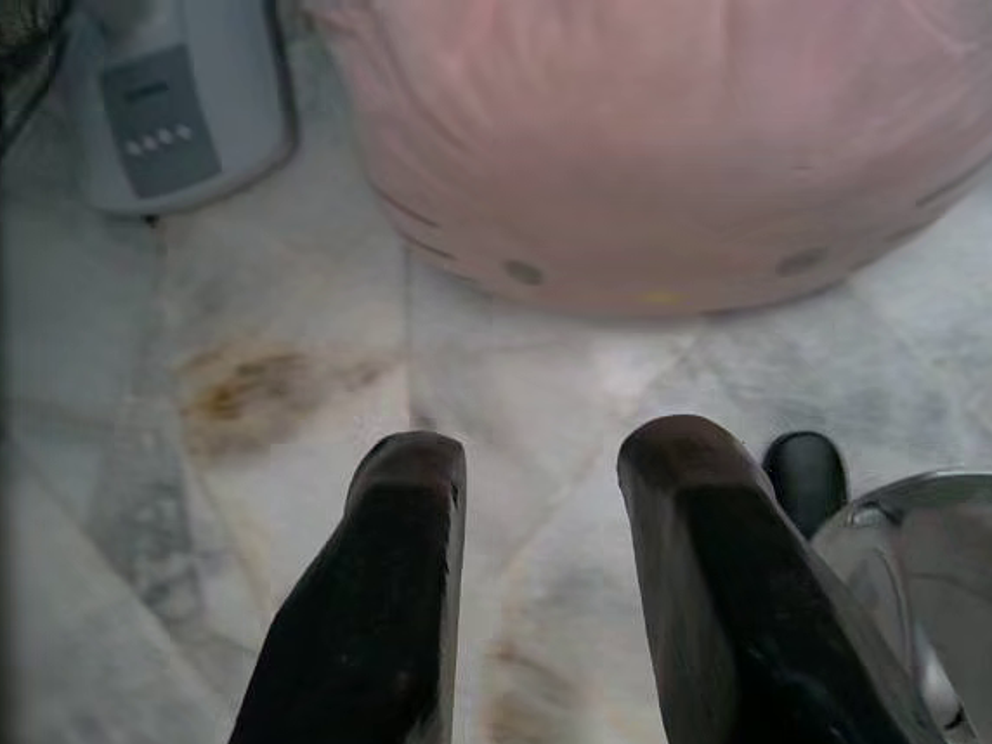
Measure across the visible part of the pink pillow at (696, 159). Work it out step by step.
Physical size ≈ 38.0 cm
Edge pixels: (365, 159), (987, 159)
Size in pixels = 987 - 365 = 622 px
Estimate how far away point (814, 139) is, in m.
0.358
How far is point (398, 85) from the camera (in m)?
0.378
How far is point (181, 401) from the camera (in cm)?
71.0
